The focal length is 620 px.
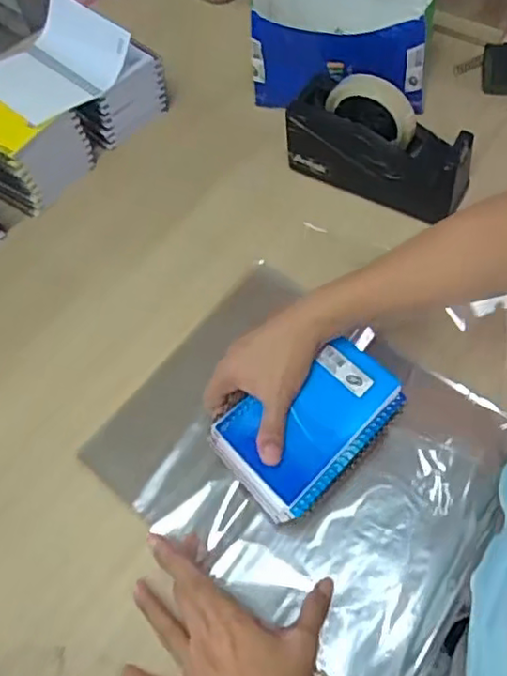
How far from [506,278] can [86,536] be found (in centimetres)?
39.7

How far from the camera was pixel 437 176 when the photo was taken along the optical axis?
2.106 ft

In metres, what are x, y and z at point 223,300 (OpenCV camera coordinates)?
(-0.027, -0.041, 0.647)

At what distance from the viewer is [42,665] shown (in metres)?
0.525

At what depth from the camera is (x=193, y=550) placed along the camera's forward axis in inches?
21.37

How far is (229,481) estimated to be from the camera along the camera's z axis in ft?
1.875

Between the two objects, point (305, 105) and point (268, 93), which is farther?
point (268, 93)

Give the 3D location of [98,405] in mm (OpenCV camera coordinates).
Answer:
(-141, 58, 622)

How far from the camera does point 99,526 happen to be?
22.37 inches

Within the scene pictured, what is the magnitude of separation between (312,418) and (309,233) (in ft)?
0.795

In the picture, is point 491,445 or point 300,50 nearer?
point 491,445

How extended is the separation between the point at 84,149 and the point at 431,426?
50.3 centimetres

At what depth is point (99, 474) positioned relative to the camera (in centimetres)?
58.5

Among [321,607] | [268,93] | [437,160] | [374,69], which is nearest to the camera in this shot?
[321,607]

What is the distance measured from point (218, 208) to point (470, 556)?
41.1 centimetres

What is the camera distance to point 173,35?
0.758 m

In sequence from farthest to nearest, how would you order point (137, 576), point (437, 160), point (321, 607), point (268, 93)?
point (268, 93), point (437, 160), point (137, 576), point (321, 607)

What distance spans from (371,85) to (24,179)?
0.385 m

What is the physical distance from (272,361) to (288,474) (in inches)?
3.29

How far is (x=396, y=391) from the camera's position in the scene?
1.689 ft

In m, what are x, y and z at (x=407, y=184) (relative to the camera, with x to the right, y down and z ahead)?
(0.170, -0.170, 0.656)

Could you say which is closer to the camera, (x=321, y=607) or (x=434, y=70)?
(x=321, y=607)

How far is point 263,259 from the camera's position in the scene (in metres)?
0.665
